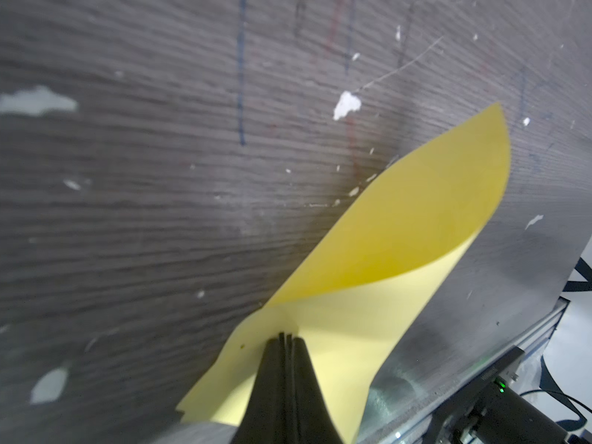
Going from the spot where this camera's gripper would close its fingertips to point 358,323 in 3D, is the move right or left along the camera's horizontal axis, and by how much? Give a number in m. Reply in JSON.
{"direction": "right", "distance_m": 0.034}

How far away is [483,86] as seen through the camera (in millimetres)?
107

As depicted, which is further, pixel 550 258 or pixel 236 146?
pixel 550 258

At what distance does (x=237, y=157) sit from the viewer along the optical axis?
2.39 inches

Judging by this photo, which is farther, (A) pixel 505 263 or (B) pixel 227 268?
(A) pixel 505 263

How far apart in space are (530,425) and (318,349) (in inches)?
11.91

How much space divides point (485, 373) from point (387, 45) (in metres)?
0.35

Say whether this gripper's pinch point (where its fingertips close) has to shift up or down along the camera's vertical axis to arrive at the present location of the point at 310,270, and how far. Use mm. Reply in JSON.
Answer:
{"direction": "up", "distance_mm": 33}

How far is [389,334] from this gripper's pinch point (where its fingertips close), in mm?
63

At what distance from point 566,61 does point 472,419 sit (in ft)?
1.04

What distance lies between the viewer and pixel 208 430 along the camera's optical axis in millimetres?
89

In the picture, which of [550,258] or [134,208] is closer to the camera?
[134,208]

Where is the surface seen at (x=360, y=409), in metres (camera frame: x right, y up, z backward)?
(0.037, -0.103, -0.152)

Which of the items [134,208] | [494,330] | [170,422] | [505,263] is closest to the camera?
[134,208]

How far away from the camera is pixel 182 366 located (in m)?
0.07

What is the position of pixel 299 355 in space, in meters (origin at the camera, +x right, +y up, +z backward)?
(0.001, -0.042, -0.084)

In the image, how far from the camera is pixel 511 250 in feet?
0.66

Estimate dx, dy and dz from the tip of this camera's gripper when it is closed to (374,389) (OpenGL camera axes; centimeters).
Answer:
(5.5, -4.7, -6.2)

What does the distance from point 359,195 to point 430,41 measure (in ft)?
0.17

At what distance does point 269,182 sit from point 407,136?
0.06 meters

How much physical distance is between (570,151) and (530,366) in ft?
1.31

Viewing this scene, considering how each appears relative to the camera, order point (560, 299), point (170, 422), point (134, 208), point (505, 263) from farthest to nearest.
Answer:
point (560, 299)
point (505, 263)
point (170, 422)
point (134, 208)

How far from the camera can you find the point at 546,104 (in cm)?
14.6

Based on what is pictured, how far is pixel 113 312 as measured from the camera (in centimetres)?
5.7

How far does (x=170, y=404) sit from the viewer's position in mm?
75

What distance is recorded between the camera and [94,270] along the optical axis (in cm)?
5.1

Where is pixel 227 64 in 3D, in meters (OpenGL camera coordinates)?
(-0.015, 0.032, -0.053)
